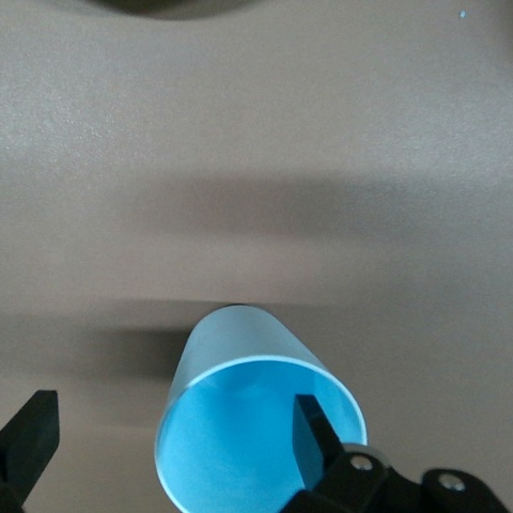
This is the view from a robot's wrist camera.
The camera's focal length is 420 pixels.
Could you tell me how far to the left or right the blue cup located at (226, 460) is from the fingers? 2.1 cm to the right
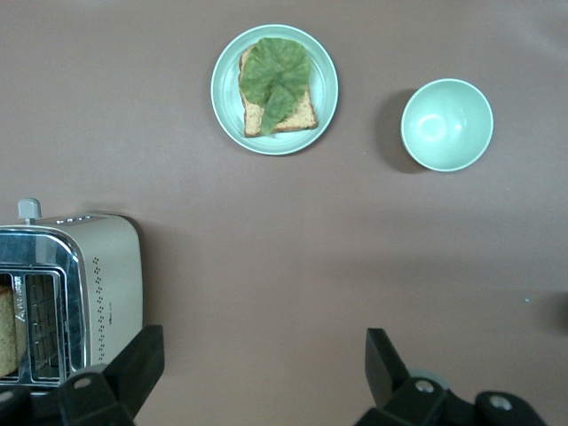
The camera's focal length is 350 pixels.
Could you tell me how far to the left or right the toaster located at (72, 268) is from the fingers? 24.9 cm to the left
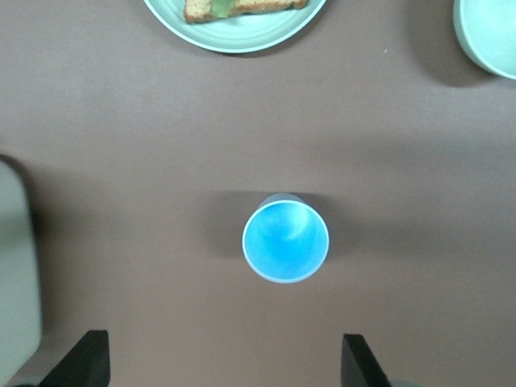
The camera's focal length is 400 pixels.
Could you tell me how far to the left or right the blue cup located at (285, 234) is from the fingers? 4.7 cm to the right
